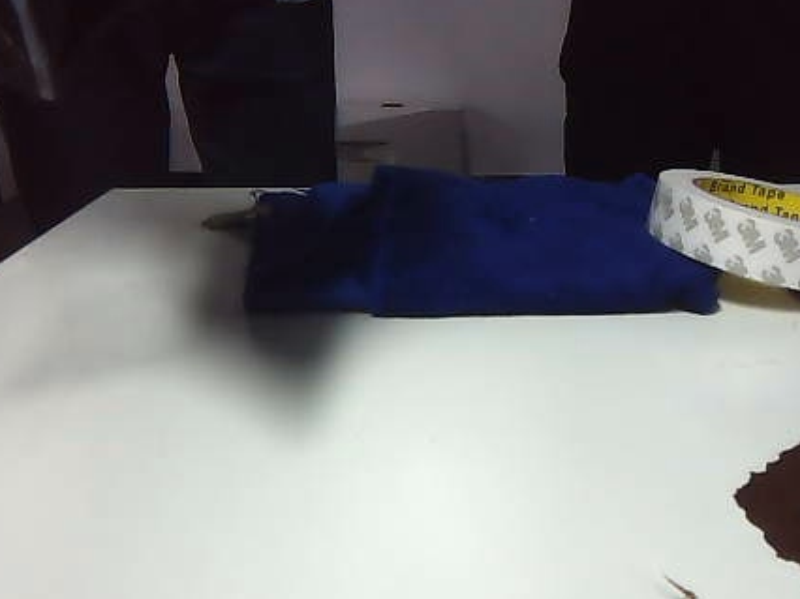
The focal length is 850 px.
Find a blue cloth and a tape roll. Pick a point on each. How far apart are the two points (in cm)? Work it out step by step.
Blue cloth: at (421, 241), depth ≈ 39.0 cm
Tape roll: at (774, 235), depth ≈ 35.4 cm
Gap in the image plane ≈ 15.1 cm
Depth gap = 39.0 - 35.4 = 3.6 cm
Straight-line distance = √(gap in the image plane² + depth gap²) = √(15.1² + 3.6²) = 15.5 cm
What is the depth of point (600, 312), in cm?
36.0
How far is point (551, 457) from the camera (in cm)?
25.7
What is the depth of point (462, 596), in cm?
20.4
